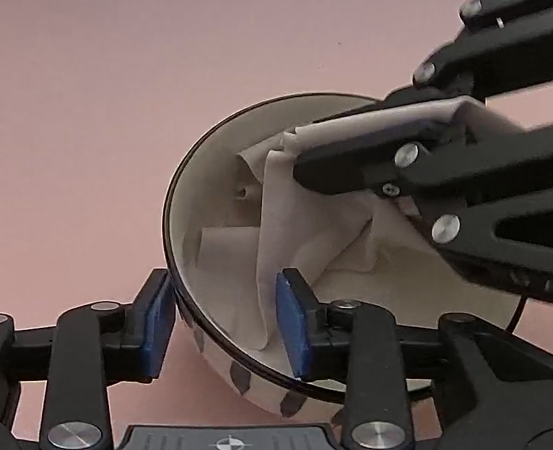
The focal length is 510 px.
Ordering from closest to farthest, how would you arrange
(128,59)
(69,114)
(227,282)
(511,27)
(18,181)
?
(511,27) → (227,282) → (18,181) → (69,114) → (128,59)

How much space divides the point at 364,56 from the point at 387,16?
0.199 feet

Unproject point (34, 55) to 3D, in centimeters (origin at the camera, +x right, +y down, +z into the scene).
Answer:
(-14.4, -9.9, 27.2)

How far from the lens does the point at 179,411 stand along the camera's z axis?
16.8cm

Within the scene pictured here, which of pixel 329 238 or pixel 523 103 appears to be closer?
pixel 329 238

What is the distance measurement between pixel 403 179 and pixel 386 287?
0.220 feet

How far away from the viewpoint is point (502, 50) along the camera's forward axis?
0.127 m

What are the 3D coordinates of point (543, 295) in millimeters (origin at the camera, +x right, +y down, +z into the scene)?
(55, 16, 95)

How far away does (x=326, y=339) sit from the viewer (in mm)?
105

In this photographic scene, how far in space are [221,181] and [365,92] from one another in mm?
134

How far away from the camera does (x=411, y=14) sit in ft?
1.119

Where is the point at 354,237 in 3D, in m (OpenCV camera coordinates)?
(0.028, 0.005, 0.186)

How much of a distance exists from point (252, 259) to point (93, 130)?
11.7cm

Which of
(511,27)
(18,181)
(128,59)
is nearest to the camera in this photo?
(511,27)

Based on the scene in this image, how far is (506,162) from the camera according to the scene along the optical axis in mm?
106

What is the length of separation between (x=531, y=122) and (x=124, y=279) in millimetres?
243

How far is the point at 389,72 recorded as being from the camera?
11.52 inches

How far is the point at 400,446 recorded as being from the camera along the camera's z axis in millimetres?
61

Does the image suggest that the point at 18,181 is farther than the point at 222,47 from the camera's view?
No

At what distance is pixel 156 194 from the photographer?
0.221 meters

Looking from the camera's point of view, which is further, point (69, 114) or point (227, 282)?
point (69, 114)

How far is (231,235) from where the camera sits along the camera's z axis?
17.7 cm
